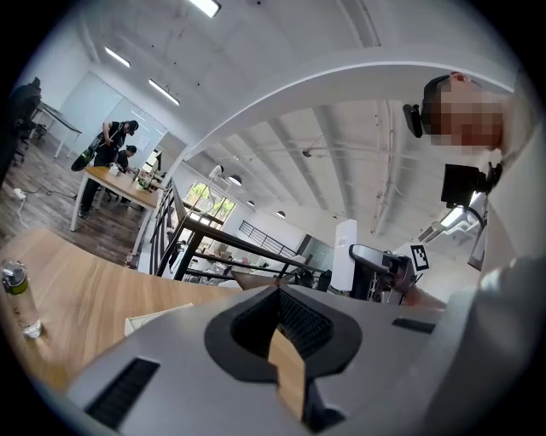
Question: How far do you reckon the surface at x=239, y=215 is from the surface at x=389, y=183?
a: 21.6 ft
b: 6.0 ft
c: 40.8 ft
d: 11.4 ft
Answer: a

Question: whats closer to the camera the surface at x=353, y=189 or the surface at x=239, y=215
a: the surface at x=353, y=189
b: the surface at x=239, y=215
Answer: a

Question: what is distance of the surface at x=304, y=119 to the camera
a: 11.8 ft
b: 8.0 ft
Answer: b

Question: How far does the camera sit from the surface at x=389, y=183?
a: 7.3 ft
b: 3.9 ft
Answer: a

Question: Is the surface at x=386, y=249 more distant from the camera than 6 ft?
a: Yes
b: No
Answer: a

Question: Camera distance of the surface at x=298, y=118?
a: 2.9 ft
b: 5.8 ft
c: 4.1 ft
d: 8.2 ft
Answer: d

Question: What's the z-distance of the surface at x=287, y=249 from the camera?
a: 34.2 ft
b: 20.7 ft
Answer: b

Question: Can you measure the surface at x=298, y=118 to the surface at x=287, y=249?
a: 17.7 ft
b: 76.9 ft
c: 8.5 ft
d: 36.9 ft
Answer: a

